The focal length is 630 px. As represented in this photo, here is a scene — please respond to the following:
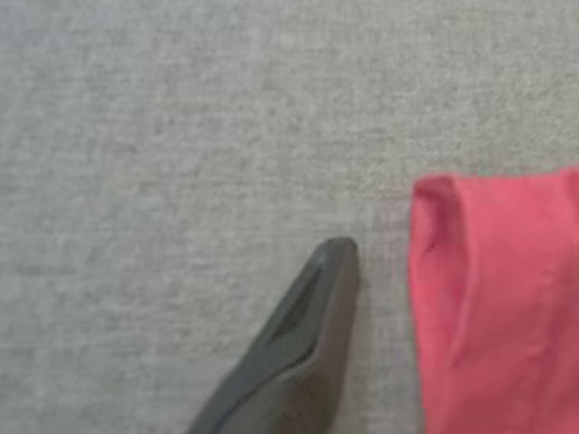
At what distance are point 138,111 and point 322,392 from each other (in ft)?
0.227

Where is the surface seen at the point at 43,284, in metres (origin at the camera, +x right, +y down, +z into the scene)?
(-0.037, 0.010, 0.112)

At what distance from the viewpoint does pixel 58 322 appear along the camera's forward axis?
108 mm

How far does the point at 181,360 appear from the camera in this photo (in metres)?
0.102

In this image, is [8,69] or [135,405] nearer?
[135,405]

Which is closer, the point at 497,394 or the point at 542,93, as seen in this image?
the point at 497,394

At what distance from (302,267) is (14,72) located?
0.245ft

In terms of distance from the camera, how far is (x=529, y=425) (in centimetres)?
8.7

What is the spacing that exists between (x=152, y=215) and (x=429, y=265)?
0.047m

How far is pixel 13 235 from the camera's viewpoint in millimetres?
117

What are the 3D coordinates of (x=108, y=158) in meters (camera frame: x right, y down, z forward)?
(-0.030, -0.010, 0.123)

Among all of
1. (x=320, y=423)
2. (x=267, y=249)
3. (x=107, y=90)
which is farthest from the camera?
(x=107, y=90)

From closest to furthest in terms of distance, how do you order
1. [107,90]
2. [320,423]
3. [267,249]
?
[320,423] → [267,249] → [107,90]

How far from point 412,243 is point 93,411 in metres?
0.052

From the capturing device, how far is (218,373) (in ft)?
0.328

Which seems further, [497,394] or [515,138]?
[515,138]

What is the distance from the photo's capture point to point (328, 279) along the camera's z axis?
0.094 meters

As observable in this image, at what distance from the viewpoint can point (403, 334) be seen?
0.099 meters

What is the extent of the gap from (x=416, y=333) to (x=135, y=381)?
0.041 metres

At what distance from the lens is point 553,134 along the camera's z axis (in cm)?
11.4

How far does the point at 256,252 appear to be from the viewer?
109mm

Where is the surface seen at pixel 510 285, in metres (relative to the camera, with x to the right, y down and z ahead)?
(0.033, 0.011, 0.092)
